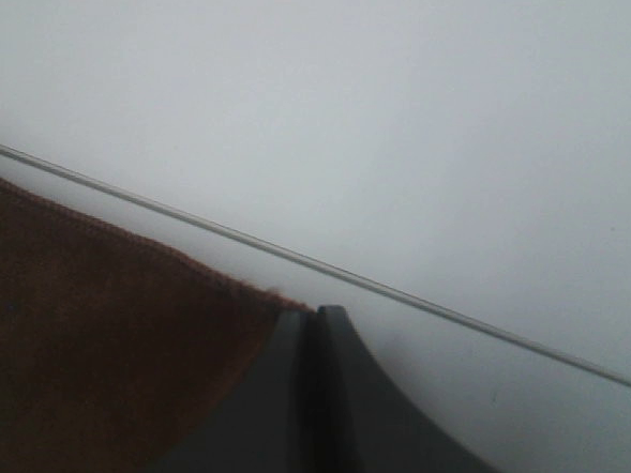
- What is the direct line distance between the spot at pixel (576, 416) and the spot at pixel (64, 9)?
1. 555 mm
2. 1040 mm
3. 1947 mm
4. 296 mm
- 4.
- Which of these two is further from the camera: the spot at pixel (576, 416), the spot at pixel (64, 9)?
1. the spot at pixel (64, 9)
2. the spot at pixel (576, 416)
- 1.
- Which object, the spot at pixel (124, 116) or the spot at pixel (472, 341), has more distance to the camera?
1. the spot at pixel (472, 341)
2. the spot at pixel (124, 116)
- 2.
